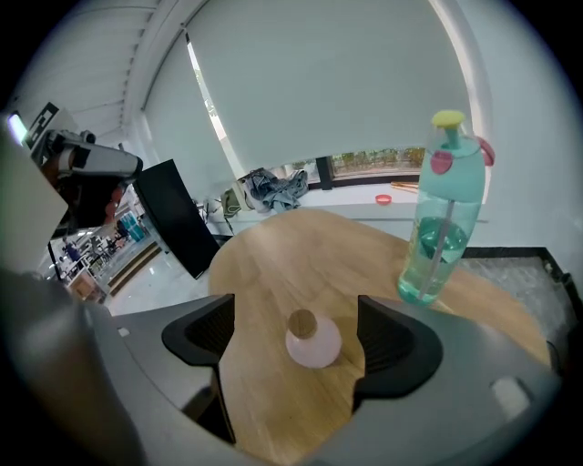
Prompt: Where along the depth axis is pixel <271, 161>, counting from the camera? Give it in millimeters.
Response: Approximately 997 mm

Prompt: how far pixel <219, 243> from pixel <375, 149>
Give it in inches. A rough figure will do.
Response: Approximately 71 in

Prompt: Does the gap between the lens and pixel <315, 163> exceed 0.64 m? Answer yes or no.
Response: Yes

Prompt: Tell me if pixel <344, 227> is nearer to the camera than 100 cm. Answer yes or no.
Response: Yes

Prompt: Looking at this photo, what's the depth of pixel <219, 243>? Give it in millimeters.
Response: Approximately 1603 mm

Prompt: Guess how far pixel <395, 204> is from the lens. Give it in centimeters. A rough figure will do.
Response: Approximately 57 cm

